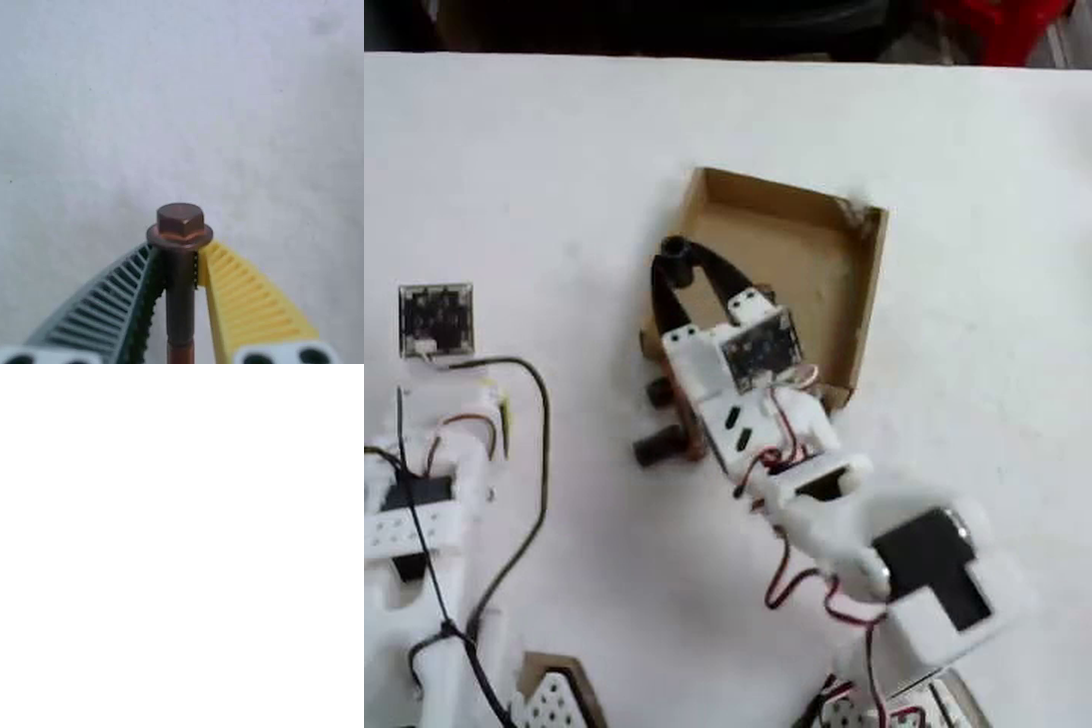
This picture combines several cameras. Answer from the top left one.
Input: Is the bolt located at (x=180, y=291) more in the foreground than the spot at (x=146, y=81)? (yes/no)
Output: yes
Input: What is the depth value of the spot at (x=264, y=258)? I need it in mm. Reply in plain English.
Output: The camera is separated from the spot at (x=264, y=258) by 161 mm.
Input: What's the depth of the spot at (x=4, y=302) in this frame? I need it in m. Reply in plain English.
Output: The distance between the lens and the spot at (x=4, y=302) is 0.168 m.
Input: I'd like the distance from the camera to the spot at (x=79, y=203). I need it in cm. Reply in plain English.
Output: The estimated depth of the spot at (x=79, y=203) from the camera is 18.2 cm.
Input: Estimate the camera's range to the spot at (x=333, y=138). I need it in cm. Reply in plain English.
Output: The distance from the camera to the spot at (x=333, y=138) is 17.9 cm.
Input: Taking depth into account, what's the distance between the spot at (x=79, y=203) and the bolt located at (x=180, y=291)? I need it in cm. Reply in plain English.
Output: Straight-line distance, the spot at (x=79, y=203) to the bolt located at (x=180, y=291): 8.6 cm.
